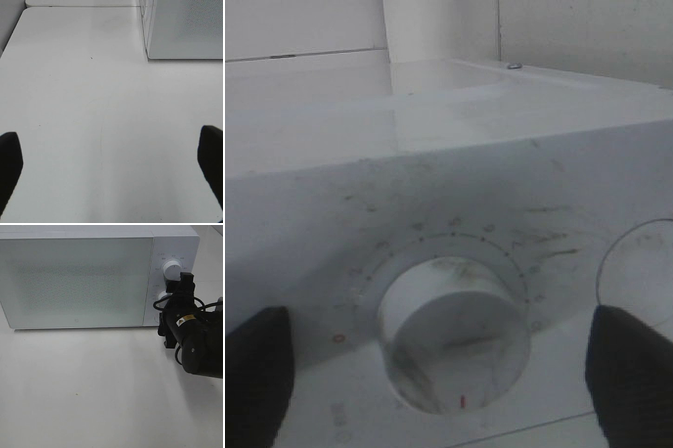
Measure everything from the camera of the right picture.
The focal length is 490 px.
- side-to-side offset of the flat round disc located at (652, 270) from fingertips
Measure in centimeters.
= 6.3 to the right
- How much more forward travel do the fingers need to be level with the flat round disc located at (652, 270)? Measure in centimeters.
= 2.6
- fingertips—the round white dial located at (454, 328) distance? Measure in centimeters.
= 0.7
